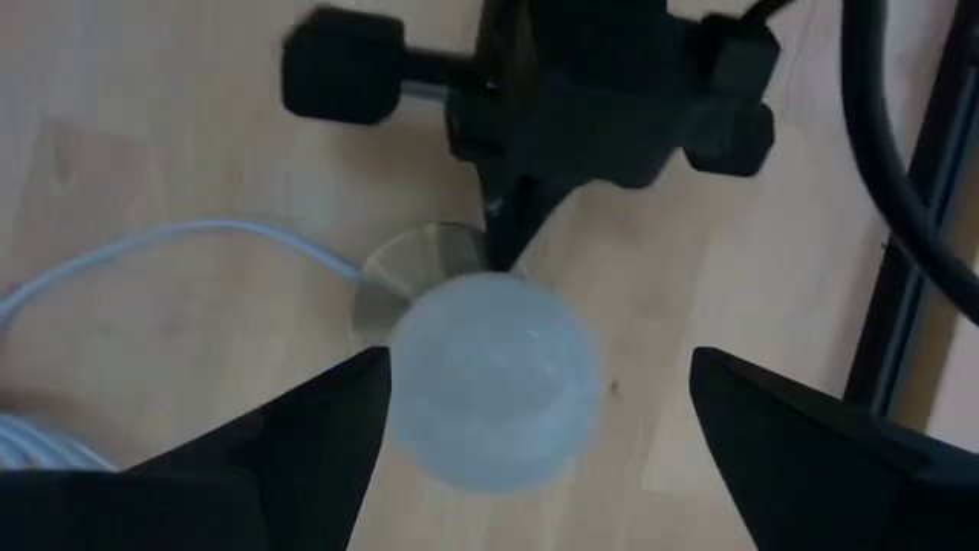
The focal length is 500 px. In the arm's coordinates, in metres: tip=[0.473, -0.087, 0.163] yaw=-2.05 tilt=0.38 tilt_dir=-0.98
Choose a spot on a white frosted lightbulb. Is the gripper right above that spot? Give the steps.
White frosted lightbulb: at (490, 381)
Going straight down, the gripper lands at: (517, 346)
Offset right in the picture ≈ -0.007 m
Offset up in the picture ≈ -0.010 m
Picture right, in the arm's axes = (cos(yaw), sin(yaw)) = (cos(-2.05), sin(-2.05)) = (-0.461, -0.887)
Picture up, in the arm's axes = (-sin(yaw), cos(yaw)) = (0.887, -0.461)
Move = offset right * picture right + offset up * picture up = -0.007 * (-0.461, -0.887) + (-0.010) * (0.887, -0.461) = (-0.006, 0.011) m
New position = tip + move = (0.473, -0.087) + (-0.006, 0.011) = (0.467, -0.076) m
Length of the move = sqrt((-0.006)^2 + 0.011^2) = 0.013 m
Lined up (within 0.02 m)? 0.013 < 0.02, so yes
